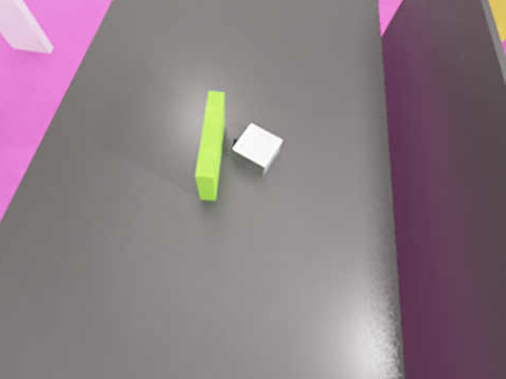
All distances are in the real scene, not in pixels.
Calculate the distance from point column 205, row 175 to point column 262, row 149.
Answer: 19.7 cm
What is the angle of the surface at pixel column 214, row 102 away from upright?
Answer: 90°
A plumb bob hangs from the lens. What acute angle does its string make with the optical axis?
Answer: 23°
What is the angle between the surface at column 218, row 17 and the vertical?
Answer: 90°
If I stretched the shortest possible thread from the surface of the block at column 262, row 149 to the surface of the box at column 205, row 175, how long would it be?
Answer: 3.3 cm
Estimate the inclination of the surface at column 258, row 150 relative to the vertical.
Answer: 85°
